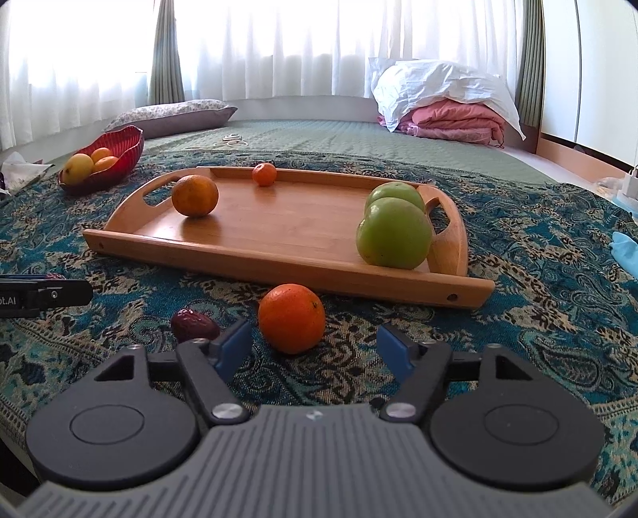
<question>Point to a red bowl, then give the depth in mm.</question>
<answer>(123, 161), 461 mm</answer>
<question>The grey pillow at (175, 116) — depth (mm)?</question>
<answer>Around 1199 mm</answer>
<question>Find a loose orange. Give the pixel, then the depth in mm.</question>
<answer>(291, 318), 153 mm</answer>
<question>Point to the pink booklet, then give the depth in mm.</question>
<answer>This image doesn't seem to have a pink booklet in it.</answer>
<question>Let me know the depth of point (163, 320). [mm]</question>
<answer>Around 179 mm</answer>
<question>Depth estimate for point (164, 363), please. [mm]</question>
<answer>Around 80 mm</answer>
